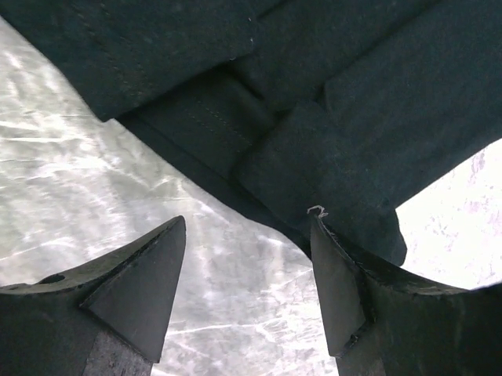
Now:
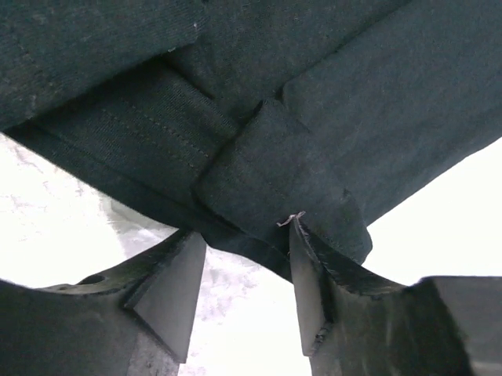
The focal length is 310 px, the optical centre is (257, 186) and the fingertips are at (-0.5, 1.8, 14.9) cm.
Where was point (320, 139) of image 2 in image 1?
[352, 129]
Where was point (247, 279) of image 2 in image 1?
[288, 254]
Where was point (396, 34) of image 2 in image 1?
[419, 35]
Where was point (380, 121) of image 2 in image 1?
[406, 112]
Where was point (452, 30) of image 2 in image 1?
[470, 29]
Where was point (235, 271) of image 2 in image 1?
[278, 246]
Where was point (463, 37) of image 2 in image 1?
[481, 35]
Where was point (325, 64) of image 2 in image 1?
[357, 64]
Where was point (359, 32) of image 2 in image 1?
[386, 36]
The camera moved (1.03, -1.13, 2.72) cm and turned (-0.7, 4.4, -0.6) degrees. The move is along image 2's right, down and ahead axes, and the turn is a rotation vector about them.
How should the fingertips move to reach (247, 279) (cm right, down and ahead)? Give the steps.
Same point in image 1: (288, 254)
Lens distortion: small
Corrected for the turn = (288, 254) rotated by (0.7, -4.4, 0.6) degrees = (263, 250)
Parallax in y = 250 - 279 = -29 px
Pixels from centre = 250 - 186 = 64 px
Depth = (focal length * move down - pixels from centre * move ahead) / parallax = (310 * (-1.13) - 64 * 2.72) / (-29) = (-350.3 - 174.08) / (-29) = -524.38 / (-29) = 18.1 cm
Right of the camera = (x - centre x) * depth / focal length = (247 - 257) * 18.1 / 310 = -0.6 cm
Down from the camera = (y - centre y) * depth / focal length = (279 - 186) * 18.1 / 310 = 5.4 cm
Offset = (right, down, depth) - fingertips = (-0.6, 5.4, 18.1) - (-0.5, 1.8, 14.9) = (-0.1, 3.6, 3.2) cm
Between the fingers? no
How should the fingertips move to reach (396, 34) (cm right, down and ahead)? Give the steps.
Same point in image 1: (419, 35)
Lens distortion: small
Corrected for the turn = (419, 35) rotated by (0.7, -4.4, 0.6) degrees = (392, 37)
Parallax in x = 392 - 396 = -4 px, too small to triangulate
Depth by eye ≈ 13.8 cm
Right of the camera ≈ 6.3 cm
Down from the camera ≈ -6.9 cm
Offset = (right, down, depth) - fingertips = (6.3, -6.9, 13.8) - (-0.5, 1.8, 14.9) = (6.8, -8.7, -1.1) cm
Between the fingers? no
